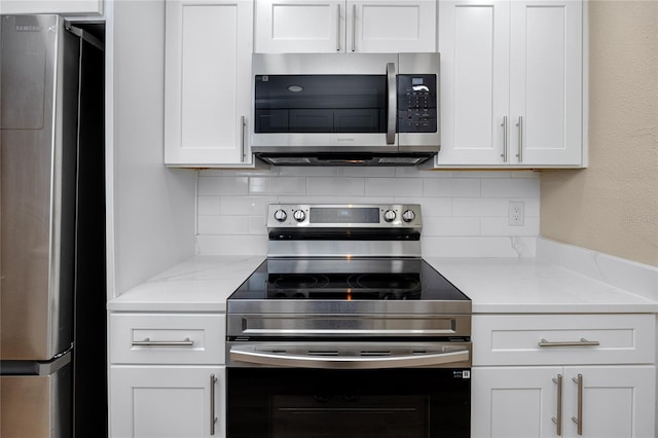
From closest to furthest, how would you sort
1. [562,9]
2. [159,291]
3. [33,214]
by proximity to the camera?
[33,214] < [159,291] < [562,9]

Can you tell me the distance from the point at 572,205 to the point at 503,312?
0.78 metres

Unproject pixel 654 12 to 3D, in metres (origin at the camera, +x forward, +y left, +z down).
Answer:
(1.32, -1.03, -0.65)

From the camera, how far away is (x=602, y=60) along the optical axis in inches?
63.4

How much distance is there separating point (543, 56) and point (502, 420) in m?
1.40

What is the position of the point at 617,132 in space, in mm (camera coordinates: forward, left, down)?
(1521, -1052, -317)

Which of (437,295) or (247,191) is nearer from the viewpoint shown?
(437,295)

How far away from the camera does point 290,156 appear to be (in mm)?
1794

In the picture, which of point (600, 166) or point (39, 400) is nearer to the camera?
point (39, 400)

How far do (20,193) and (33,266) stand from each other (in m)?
0.21

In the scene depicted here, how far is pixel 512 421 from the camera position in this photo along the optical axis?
1.32m

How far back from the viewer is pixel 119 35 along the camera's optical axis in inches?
52.9

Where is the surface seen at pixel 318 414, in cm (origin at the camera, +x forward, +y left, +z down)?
(130, 3, 61)

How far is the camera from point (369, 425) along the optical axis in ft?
4.27

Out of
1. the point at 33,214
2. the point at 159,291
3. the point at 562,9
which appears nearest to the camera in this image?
the point at 33,214

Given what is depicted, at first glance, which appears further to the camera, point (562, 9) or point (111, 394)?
point (562, 9)

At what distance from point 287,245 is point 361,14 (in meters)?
1.06

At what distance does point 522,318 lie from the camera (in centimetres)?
131

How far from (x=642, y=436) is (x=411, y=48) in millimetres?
1573

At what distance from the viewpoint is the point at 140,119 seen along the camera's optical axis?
1.50 m

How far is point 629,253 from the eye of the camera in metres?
1.44

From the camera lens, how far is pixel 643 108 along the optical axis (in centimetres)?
138

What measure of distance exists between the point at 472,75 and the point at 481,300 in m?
0.93
